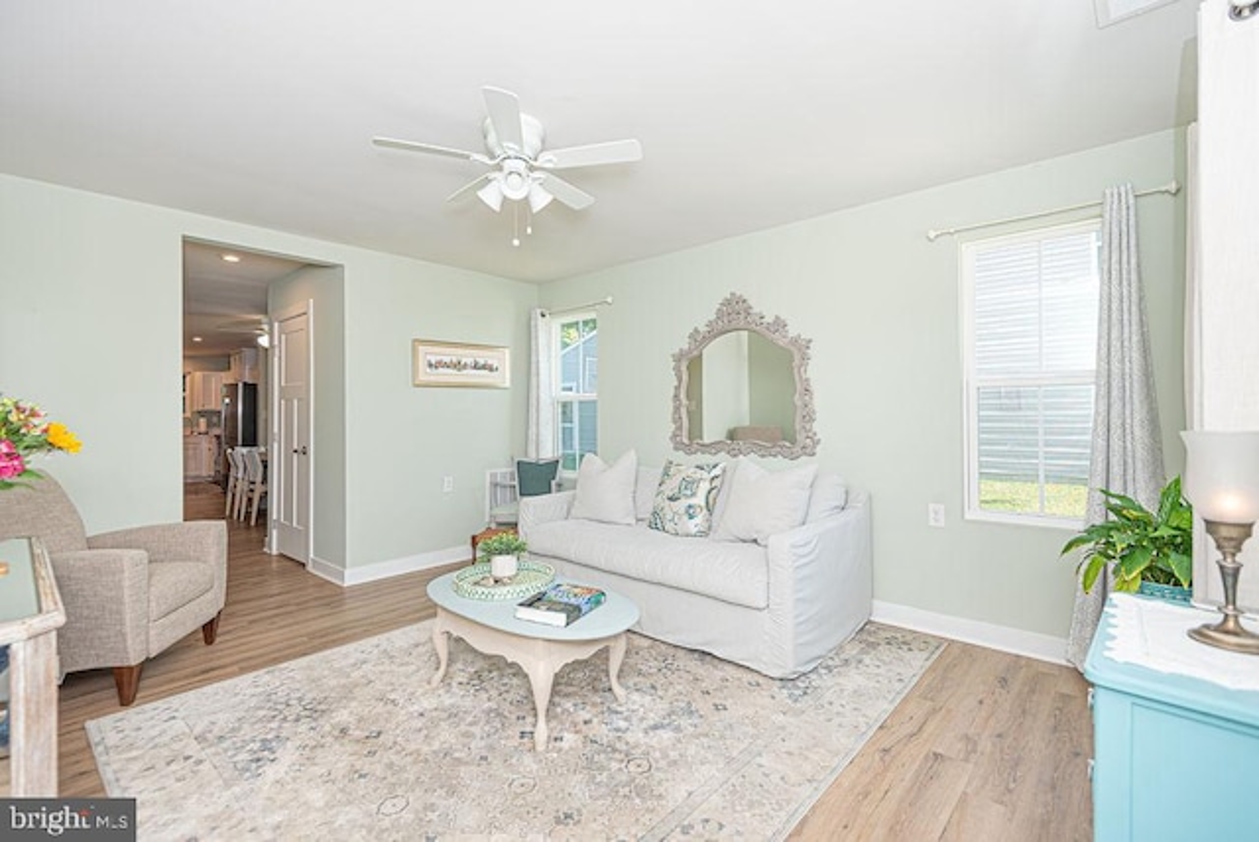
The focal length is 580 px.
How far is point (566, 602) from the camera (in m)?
2.299
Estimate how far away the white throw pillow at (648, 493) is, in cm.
391.2
